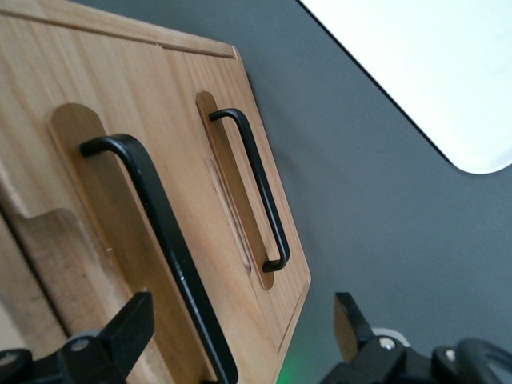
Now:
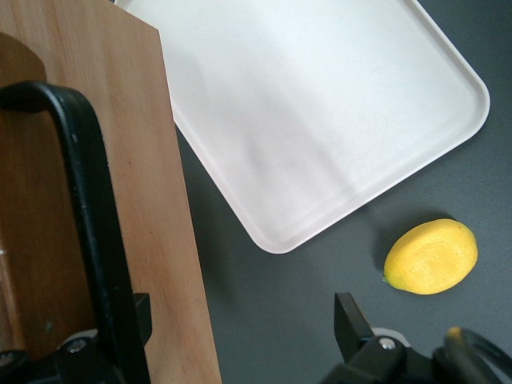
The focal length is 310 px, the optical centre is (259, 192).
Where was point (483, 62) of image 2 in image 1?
out of view
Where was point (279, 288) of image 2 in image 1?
[475, 210]
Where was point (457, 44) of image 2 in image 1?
out of view
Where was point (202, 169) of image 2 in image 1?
[376, 96]
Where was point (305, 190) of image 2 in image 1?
out of view
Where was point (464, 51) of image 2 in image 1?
out of view
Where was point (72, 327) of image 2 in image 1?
moved
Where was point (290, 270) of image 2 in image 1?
[490, 188]
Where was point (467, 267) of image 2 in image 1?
out of view
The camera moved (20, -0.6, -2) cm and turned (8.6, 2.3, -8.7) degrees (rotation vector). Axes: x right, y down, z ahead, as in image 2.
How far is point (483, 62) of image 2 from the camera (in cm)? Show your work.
In image 1: out of view, so can't triangulate
Depth ~ 27.3 cm
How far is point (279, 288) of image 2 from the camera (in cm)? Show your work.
In image 1: (475, 210)
Lens distortion: small
Without the rotation = (475, 210) rotated by (-8.6, -2.3, 8.7) degrees = (454, 288)
Disparity in x = 454 - 279 = 175 px
Pixels from centre = 454 - 259 = 195 px
Depth = (focal length * move right - pixels from centre * move ahead) / disparity = (310 * 20 - 195 * (-2)) / 175 = (6200 - (-390)) / 175 = 6590 / 175 = 37.7 cm
